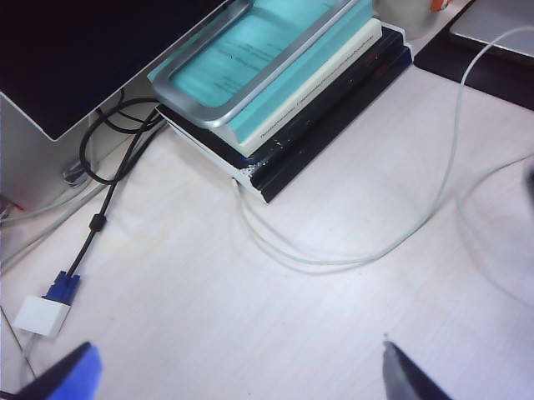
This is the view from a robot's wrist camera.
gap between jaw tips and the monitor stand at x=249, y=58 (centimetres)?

43.8

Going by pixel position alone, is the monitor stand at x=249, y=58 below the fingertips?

no

